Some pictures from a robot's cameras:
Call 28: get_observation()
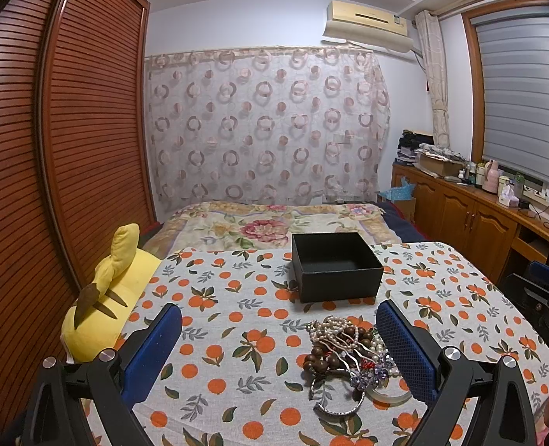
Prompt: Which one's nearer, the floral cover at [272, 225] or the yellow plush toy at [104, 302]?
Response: The yellow plush toy, it seems.

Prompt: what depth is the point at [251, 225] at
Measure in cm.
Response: Approximately 135 centimetres.

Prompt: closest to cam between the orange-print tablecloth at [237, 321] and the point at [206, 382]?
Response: Should be the point at [206, 382].

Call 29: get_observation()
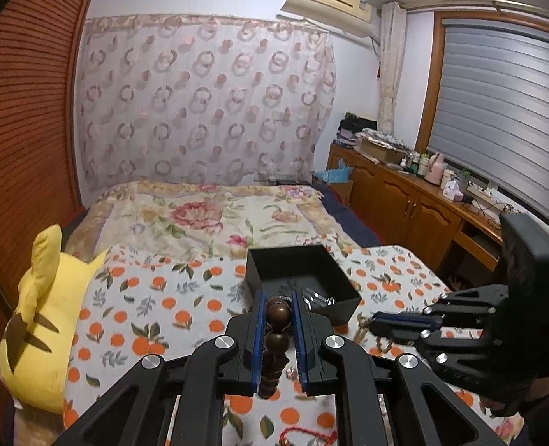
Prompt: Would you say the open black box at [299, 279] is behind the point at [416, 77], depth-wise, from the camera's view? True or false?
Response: false

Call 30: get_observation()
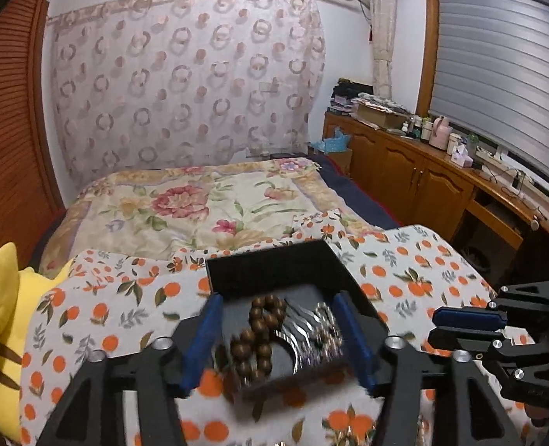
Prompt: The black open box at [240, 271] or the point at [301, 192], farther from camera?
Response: The farther one is the point at [301, 192].

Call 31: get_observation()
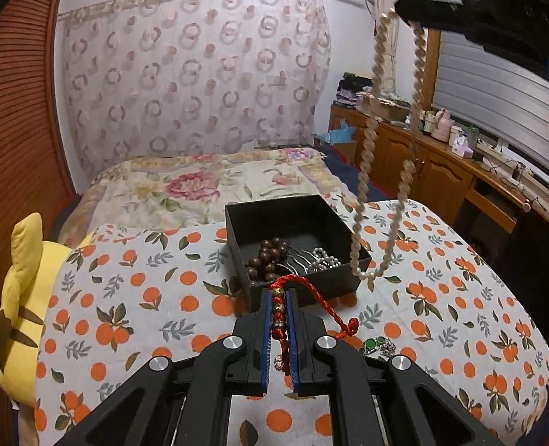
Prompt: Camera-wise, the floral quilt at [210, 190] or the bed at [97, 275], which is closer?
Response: The bed is closer.

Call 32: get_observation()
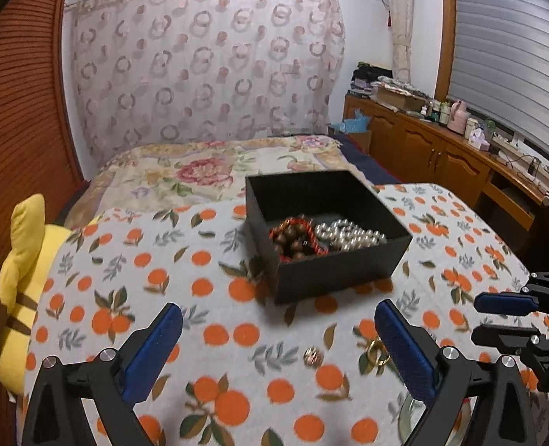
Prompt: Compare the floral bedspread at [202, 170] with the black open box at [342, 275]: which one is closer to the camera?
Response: It looks like the black open box is nearer.

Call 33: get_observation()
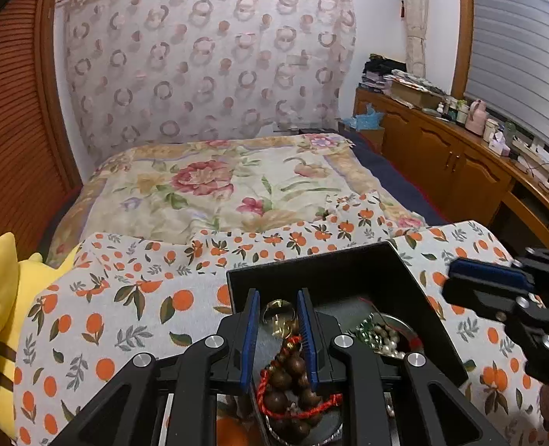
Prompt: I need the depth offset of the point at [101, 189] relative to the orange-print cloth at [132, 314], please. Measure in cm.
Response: The point at [101, 189] is farther by 60 centimetres.

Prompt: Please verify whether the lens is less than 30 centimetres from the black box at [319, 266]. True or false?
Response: true

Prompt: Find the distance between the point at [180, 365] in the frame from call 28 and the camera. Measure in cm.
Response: About 24 centimetres from the camera.

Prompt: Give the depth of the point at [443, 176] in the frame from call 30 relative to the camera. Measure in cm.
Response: About 112 centimetres.

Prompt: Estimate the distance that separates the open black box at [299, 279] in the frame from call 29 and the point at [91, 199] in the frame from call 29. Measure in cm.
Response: Around 225 centimetres, point to point.

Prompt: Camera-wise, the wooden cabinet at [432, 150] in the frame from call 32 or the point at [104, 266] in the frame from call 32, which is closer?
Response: Going with the point at [104, 266] in the frame from call 32.

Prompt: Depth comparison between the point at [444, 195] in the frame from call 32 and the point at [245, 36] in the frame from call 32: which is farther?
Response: It would be the point at [245, 36] in the frame from call 32.

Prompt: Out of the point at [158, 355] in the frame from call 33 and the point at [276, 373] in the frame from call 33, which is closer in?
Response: Pretty sure it's the point at [276, 373] in the frame from call 33.

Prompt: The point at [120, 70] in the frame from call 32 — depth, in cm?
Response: The camera is 130 centimetres from the point at [120, 70] in the frame from call 32.

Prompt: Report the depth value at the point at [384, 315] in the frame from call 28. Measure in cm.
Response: Around 10 centimetres.

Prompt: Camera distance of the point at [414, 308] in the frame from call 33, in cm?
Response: Its depth is about 15 centimetres.

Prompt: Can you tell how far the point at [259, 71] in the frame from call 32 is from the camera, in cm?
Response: About 170 centimetres.

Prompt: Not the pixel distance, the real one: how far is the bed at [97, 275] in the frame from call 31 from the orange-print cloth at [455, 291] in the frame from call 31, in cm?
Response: ~50 centimetres

